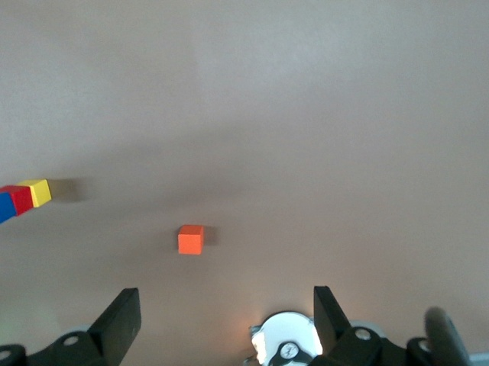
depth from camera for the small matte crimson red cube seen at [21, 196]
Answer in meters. 0.594 meters
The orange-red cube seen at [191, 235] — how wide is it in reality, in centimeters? 5.6 centimeters
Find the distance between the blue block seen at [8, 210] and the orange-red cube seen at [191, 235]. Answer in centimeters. 35.5 centimeters
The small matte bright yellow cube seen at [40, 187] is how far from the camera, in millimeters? 644 millimeters
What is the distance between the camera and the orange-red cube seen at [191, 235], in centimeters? 65.8 centimeters
